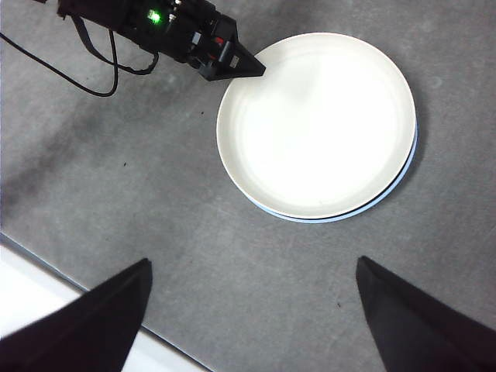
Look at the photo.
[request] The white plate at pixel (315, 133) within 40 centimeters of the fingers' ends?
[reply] Yes
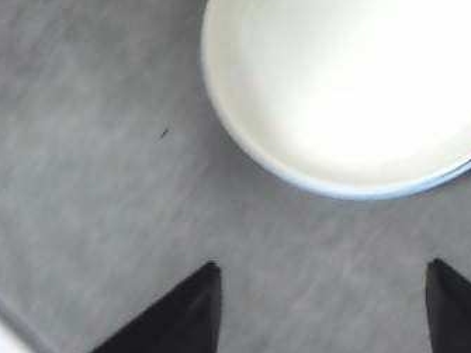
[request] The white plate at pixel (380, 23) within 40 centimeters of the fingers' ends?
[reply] Yes
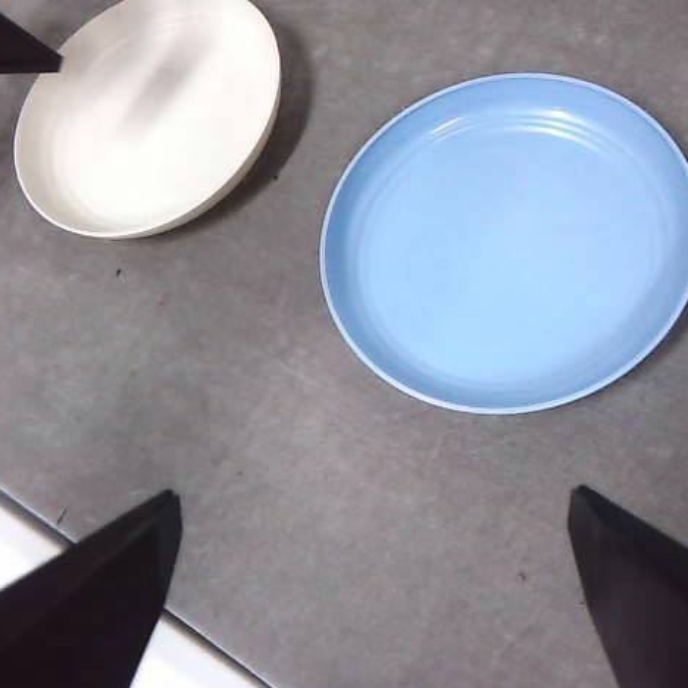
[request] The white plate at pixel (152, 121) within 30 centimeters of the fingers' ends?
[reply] No
